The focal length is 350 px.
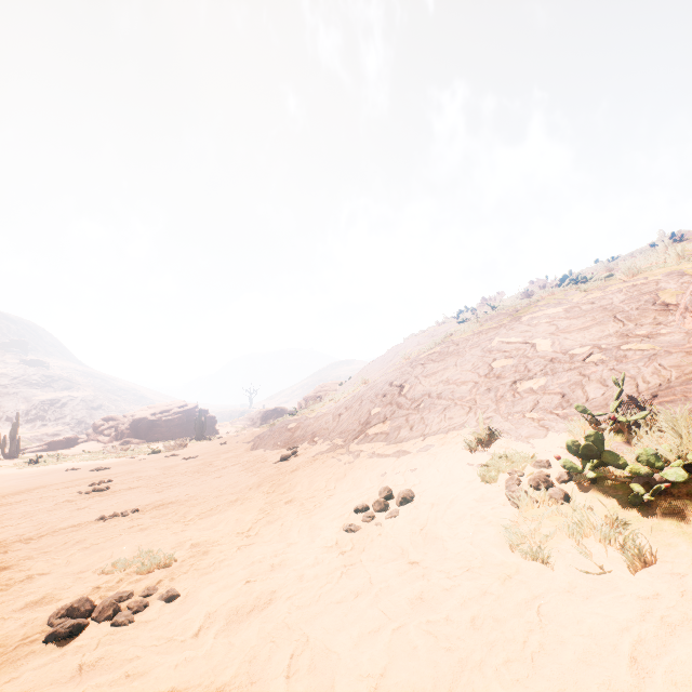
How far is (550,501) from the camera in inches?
116

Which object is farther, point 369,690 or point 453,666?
point 453,666

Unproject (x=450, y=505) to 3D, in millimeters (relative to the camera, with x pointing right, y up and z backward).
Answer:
(1050, -1604, -3480)

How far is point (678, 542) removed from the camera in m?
2.16

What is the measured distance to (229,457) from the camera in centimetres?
1258

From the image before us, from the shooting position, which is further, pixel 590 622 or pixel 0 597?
pixel 0 597

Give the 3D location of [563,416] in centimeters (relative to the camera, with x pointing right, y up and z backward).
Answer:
(284, -92, -451)

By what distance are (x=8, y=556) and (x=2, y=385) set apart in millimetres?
87950

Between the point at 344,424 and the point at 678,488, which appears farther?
the point at 344,424

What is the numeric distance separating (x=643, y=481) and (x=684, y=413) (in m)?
0.76

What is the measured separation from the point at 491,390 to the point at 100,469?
13.8m

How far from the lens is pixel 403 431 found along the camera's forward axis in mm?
6449

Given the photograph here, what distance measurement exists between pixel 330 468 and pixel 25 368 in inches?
3831

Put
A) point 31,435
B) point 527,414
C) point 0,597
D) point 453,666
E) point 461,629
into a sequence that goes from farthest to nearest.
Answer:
point 31,435 > point 527,414 > point 0,597 > point 461,629 > point 453,666

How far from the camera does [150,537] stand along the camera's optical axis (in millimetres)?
4301

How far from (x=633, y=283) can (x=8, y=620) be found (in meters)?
10.5

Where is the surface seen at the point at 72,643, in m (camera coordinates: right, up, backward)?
(-1.78, -1.94, -2.25)

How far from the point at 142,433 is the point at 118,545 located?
42.7 meters

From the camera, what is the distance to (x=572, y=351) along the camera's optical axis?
579 cm

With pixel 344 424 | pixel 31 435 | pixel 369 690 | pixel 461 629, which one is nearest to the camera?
pixel 369 690

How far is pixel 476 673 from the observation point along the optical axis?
1639 millimetres

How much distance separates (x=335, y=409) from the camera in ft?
38.3

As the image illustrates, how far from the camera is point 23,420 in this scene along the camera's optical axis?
201ft
